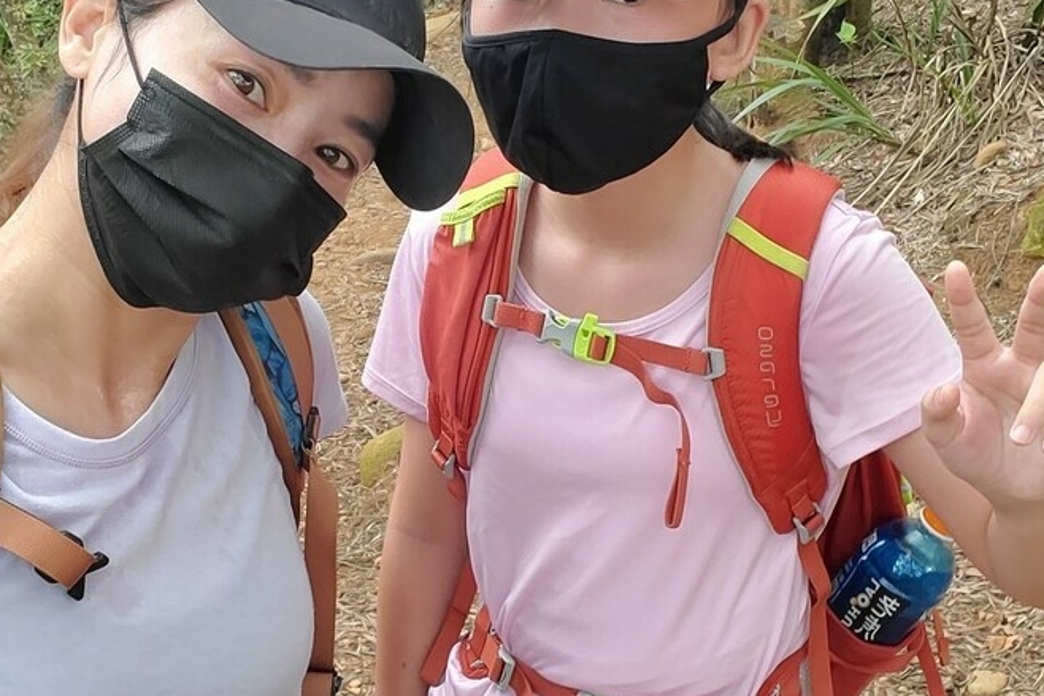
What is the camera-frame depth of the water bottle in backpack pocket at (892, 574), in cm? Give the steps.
Opposite edges: (937, 531), (846, 630)
Actual span across the view ≈ 15.0 cm
Apparent span = √((937 - 846)² + (630 - 531)²) = 134 px
Focal length ≈ 1510 px
Distance = focal length · actual span / apparent span = 1510 · 15.0 / 134 = 169.0 cm
